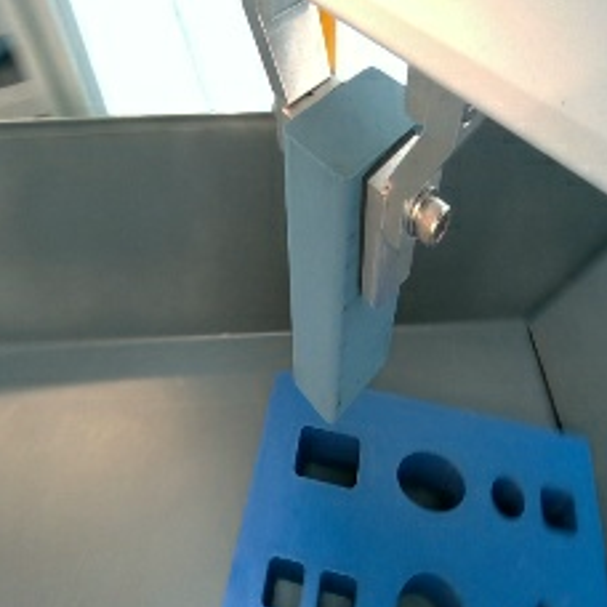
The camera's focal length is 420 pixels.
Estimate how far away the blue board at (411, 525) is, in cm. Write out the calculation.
True size: about 23.0 cm
Opposite edges: (243, 525), (600, 525)
Apparent size = 600 - 243 = 357 px
Distance from the camera = focal length * true size / apparent size = 420 * 23.0 / 357 = 27.1 cm
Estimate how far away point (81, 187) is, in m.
0.309
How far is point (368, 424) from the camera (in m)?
0.297
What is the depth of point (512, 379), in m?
0.374
